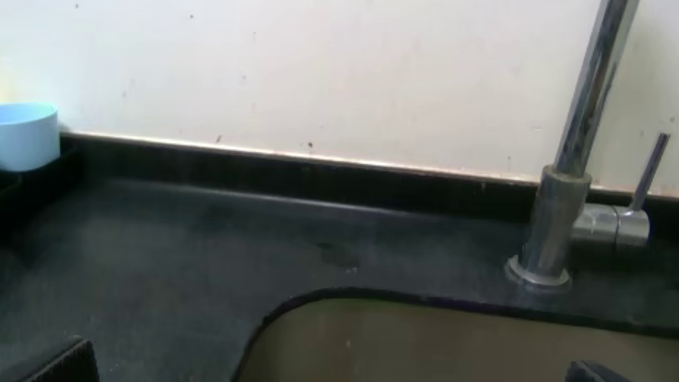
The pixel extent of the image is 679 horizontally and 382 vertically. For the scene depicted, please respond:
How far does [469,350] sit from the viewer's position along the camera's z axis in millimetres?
364

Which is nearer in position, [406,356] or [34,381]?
[34,381]

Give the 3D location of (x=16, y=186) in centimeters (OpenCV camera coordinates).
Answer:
(-29.4, -0.4, 42.7)

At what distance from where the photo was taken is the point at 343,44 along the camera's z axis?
460 millimetres

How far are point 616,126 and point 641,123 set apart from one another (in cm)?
2.2

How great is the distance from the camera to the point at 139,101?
1.666 feet

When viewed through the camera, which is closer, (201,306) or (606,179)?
(201,306)

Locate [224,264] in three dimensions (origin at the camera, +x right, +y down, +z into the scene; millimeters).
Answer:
(-96, 61, 396)

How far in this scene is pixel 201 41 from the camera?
1.556ft

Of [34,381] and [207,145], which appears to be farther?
[207,145]

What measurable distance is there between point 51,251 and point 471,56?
41.1 cm

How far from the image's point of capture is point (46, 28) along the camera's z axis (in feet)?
1.600

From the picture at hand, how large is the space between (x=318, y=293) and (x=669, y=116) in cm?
36.7

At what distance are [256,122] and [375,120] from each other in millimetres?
123

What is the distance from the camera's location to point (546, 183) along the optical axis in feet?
1.217

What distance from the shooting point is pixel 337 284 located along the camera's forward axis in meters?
0.380

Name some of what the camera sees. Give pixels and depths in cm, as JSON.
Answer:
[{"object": "pale wall", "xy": [300, 27], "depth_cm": 45.7}]

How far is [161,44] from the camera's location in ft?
1.577
